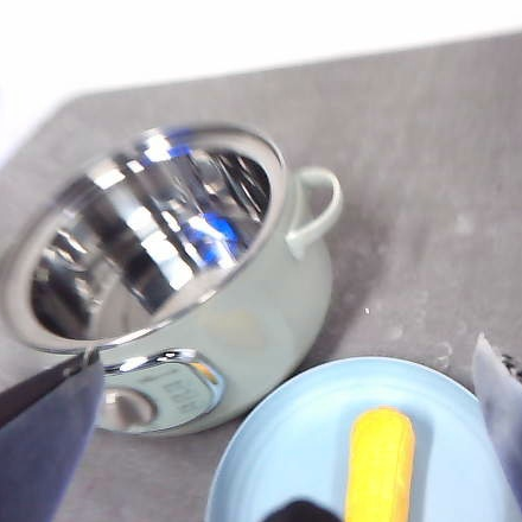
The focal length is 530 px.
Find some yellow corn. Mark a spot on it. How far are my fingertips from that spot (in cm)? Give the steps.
Where the fingertips would meet: at (292, 362), depth ≈ 13.4 cm
Yellow corn: at (382, 447), depth ≈ 32.7 cm
Ahead = object depth - fingertip depth = 32.7 - 13.4 = 19.3 cm
Right of the fingertips ≈ 5.5 cm
Down from the fingertips ≈ 8.9 cm
Total distance = √(ahead² + right² + down²) = √(19.3² + 5.5² + 8.9²) = 22.0 cm
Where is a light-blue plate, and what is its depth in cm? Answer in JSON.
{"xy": [287, 453], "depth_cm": 38.1}
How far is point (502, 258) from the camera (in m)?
0.444
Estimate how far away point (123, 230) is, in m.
0.494
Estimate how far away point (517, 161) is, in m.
0.516
